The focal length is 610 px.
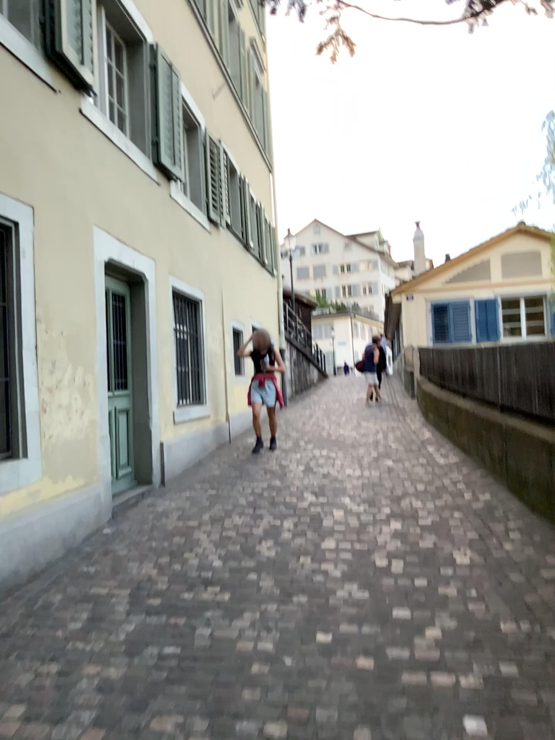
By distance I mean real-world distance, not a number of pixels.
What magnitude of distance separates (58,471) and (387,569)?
2.24 metres

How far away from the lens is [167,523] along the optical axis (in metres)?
4.87

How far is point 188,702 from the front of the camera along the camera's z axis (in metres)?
2.42

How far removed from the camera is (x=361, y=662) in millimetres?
2656

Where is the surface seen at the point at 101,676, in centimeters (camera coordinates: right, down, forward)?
(-73, 131, 257)

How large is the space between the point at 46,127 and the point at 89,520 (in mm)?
2763

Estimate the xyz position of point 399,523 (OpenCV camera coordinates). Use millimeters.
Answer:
(964, 1268, 4832)

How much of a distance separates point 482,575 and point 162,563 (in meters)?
1.95

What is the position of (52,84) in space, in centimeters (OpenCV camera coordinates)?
(-151, -187, 413)

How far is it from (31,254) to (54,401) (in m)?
0.98

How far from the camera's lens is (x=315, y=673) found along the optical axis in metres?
2.58

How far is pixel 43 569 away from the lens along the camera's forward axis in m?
3.79

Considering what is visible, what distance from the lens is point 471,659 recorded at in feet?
8.47

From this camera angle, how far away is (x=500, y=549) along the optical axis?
4.01 meters

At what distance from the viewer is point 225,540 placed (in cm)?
439

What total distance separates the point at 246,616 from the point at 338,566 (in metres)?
0.91

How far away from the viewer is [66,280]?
14.1 feet
